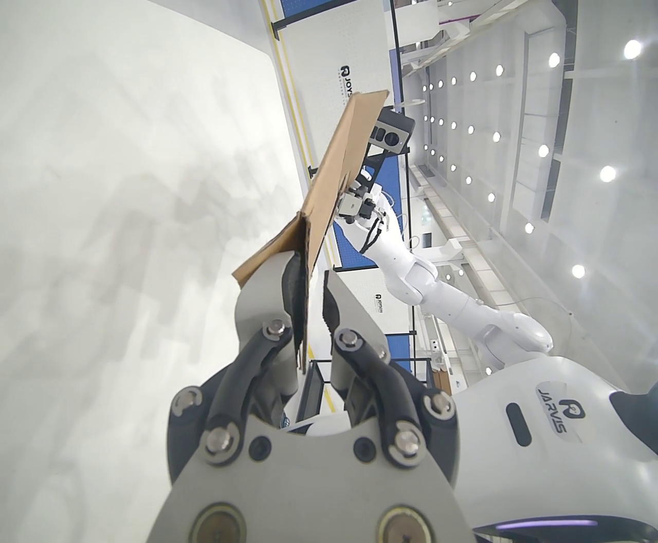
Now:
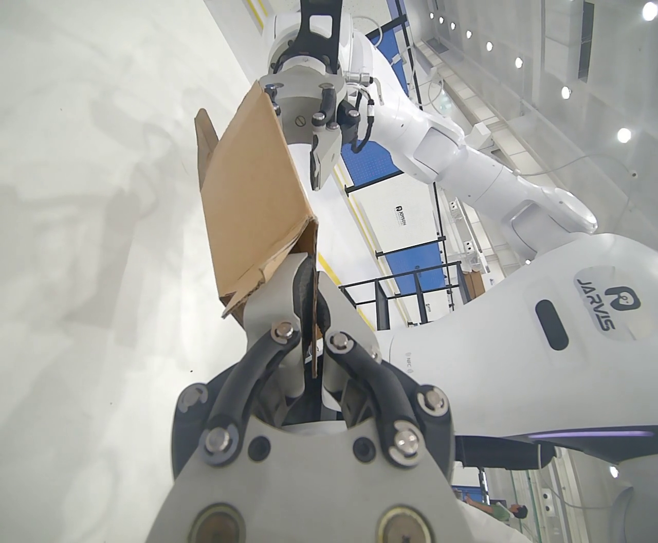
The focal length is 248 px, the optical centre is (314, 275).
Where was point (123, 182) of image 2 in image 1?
[218, 245]
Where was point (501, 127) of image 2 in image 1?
[472, 245]
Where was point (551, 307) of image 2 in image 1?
[518, 409]
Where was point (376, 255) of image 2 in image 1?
hidden
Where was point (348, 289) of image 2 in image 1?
[321, 365]
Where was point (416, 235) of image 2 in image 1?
[390, 324]
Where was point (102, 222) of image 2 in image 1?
[201, 273]
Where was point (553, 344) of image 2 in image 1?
[519, 440]
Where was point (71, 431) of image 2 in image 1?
[140, 450]
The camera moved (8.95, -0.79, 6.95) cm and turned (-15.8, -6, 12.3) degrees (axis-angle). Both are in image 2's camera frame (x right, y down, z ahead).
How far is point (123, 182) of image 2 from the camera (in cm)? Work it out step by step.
Same point in image 1: (218, 245)
Lens distortion: too large to triangulate
Estimated depth ≈ 24.4 cm
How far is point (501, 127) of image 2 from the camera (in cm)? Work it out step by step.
Same point in image 1: (472, 245)
Lens distortion: too large to triangulate
Estimated depth ≈ 457.5 cm
